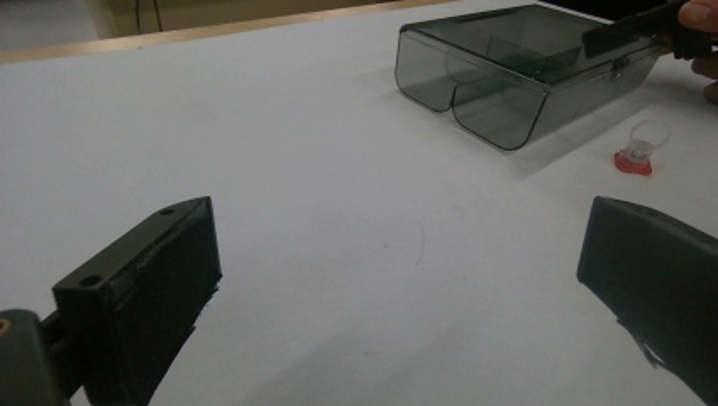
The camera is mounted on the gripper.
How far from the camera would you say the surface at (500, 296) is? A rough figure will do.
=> about 6 inches
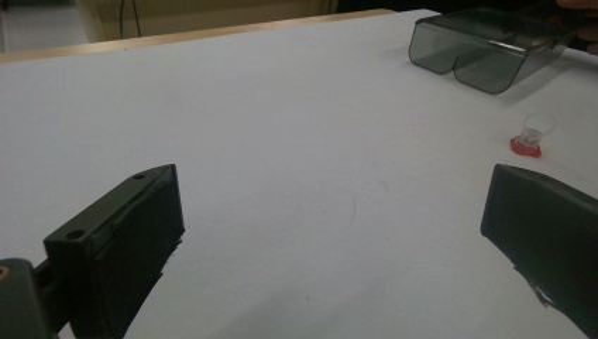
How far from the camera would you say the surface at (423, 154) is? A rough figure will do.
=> about 9 inches
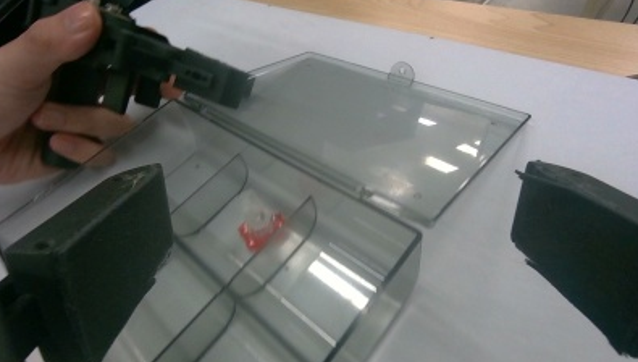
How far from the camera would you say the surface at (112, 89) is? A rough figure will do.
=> about 8 inches
